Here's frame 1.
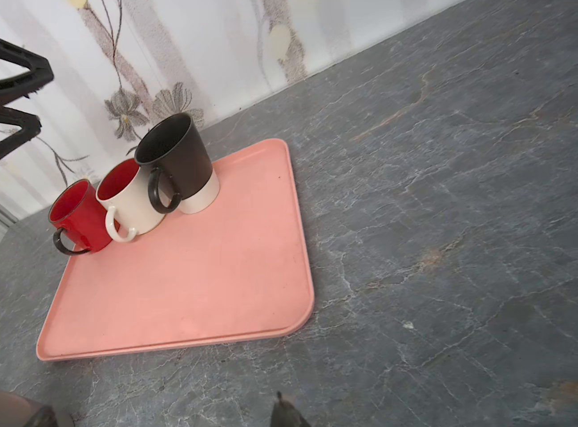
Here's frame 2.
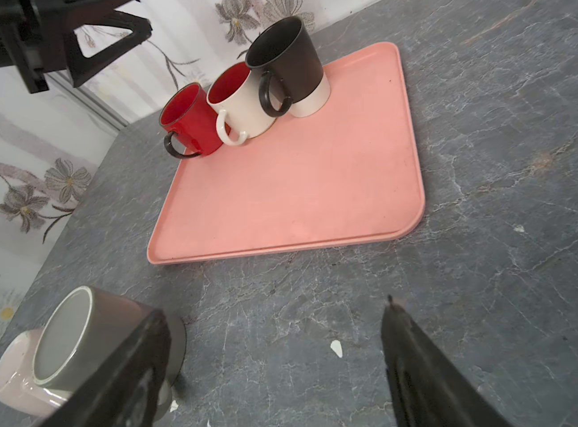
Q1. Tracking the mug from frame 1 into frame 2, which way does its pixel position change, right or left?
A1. right

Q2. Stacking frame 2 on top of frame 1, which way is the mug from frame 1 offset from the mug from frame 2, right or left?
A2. left

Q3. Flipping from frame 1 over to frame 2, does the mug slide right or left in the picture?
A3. right

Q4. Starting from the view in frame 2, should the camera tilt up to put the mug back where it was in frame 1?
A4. yes

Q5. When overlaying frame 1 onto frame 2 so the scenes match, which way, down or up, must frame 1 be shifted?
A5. up

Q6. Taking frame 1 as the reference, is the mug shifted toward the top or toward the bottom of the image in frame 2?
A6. toward the top

